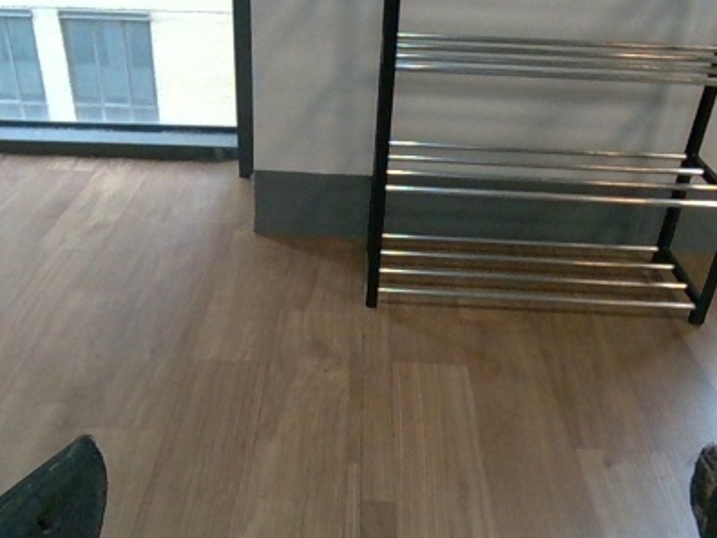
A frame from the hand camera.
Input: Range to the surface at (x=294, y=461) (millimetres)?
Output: 785 mm
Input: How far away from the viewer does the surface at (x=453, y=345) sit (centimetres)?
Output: 97.5 cm
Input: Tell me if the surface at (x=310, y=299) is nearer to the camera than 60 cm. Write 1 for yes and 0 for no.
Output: 0
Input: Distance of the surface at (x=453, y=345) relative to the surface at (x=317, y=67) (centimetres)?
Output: 45.1 cm
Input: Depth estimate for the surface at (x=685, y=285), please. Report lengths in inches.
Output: 43.0 in
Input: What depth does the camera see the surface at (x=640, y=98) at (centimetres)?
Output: 110.1 cm
